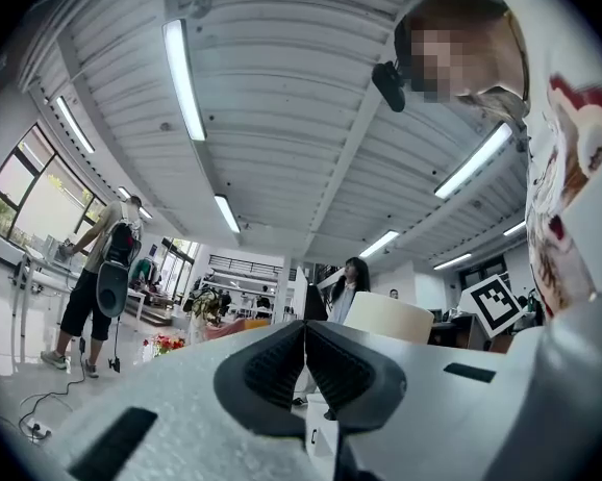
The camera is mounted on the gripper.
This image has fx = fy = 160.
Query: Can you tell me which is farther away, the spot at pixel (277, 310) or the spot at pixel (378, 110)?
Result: the spot at pixel (277, 310)
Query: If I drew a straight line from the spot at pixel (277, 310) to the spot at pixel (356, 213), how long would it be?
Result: approx. 3.13 metres
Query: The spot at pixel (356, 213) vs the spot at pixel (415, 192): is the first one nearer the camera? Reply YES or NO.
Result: NO
